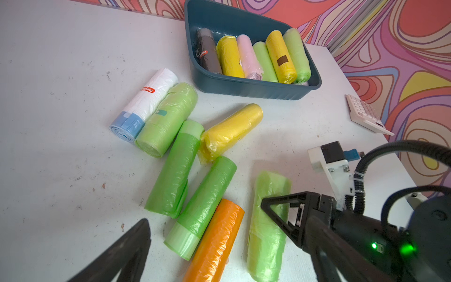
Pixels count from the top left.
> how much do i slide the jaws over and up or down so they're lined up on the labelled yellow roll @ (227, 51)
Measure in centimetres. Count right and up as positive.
(0.4, 9.2)
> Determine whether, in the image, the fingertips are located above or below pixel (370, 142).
below
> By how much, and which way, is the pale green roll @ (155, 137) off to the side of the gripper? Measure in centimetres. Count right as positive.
-10.8
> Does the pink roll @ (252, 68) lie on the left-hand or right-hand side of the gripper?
right
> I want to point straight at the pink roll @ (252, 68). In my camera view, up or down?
up
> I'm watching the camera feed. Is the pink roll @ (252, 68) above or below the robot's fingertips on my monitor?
above
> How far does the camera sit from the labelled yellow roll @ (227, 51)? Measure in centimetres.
38.8
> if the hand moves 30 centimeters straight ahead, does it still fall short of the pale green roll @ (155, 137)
no
